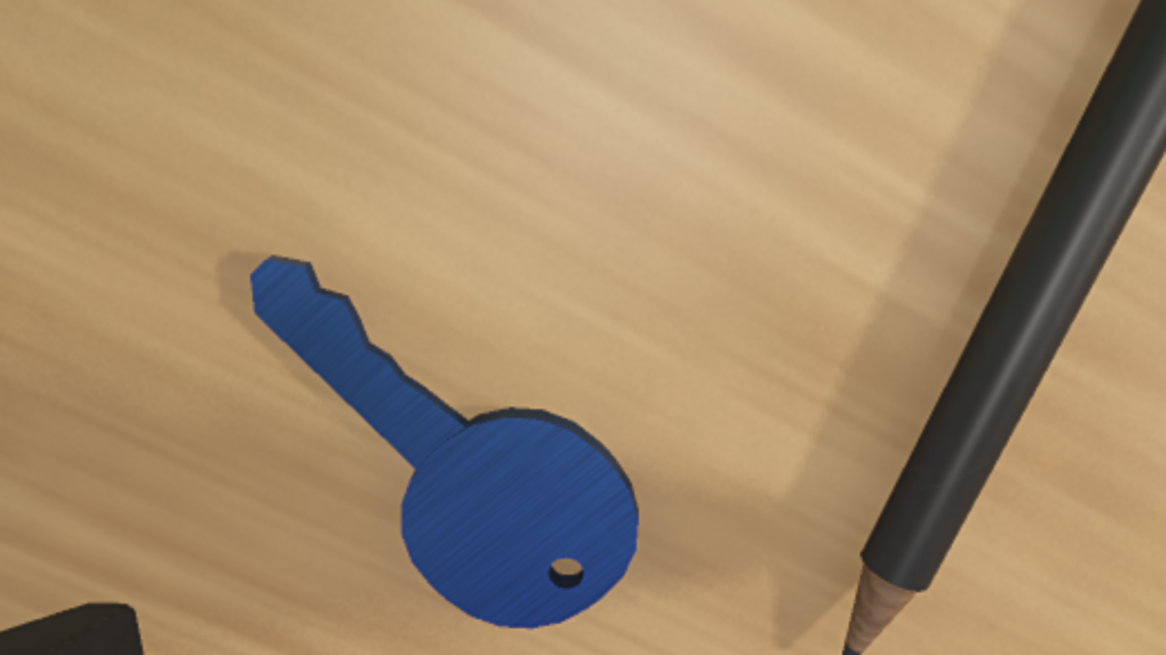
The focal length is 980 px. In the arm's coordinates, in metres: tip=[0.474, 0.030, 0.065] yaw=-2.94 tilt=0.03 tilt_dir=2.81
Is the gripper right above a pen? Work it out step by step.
Pen: pixel (1068, 240)
Spot straight below the gripper: (654, 538)
Error right in the picture ≈ 0.039 m
Error up in the picture ≈ 0.037 m
Picture right, in the arm's axes = (cos(yaw), sin(yaw)) = (cos(-2.94), sin(-2.94)) = (-0.980, -0.200)
Picture up, in the arm's axes = (-sin(yaw), cos(yaw)) = (0.200, -0.980)
Move = error right × picture right + error up × picture up = 0.039 × (-0.980, -0.200) + 0.037 × (0.200, -0.980) = (-0.031, -0.044) m
New position = tip + move = (0.474, 0.030) + (-0.031, -0.044) = (0.443, -0.014) m
Distance to move = √((-0.031)² + (-0.044)²) = 0.054 m
Lined up (within 0.02 m)? 0.054 ≥ 0.02, so no
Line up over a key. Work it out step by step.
Key: pixel (472, 472)
Spot straight below the gripper: (654, 538)
Error right in the picture ≈ -0.020 m
Error up in the picture ≈ 0.009 m
Picture right, in the arm's axes = (cos(yaw), sin(yaw)) = (cos(-2.94), sin(-2.94)) = (-0.980, -0.200)
Picture up, in the arm's axes = (-sin(yaw), cos(yaw)) = (0.200, -0.980)
Move = error right × picture right + error up × picture up = -0.020 × (-0.980, -0.200) + 0.009 × (0.200, -0.980) = (0.021, -0.005) m
New position = tip + move = (0.474, 0.030) + (0.021, -0.005) = (0.495, 0.025) m
Distance to move = √(0.021² + (-0.005)²) = 0.022 m
Lined up before the move (within 0.02 m)? 0.022 ≥ 0.02, so no
